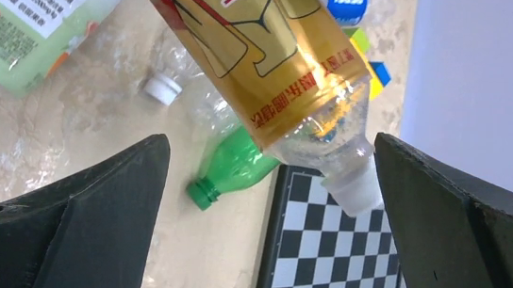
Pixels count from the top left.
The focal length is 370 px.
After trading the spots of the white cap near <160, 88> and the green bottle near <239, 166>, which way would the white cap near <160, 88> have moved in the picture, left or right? right
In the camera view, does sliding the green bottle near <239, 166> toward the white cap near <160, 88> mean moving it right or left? left
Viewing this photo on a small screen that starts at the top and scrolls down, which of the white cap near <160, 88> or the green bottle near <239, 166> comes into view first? the white cap
